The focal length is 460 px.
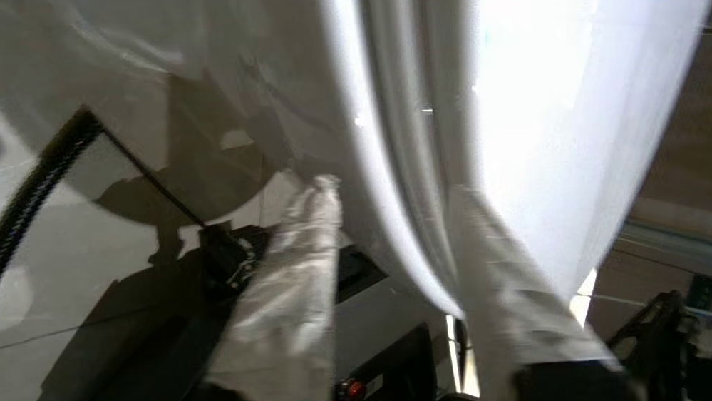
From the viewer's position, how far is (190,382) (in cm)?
40.2

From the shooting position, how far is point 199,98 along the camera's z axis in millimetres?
599

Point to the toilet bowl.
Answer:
(519, 97)

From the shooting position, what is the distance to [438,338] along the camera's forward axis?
63.3cm

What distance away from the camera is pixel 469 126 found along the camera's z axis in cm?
15.8

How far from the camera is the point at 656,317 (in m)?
0.57

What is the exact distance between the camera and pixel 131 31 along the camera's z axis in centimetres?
50.6

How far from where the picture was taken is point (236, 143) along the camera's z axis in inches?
25.67

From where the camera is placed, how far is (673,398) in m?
0.56
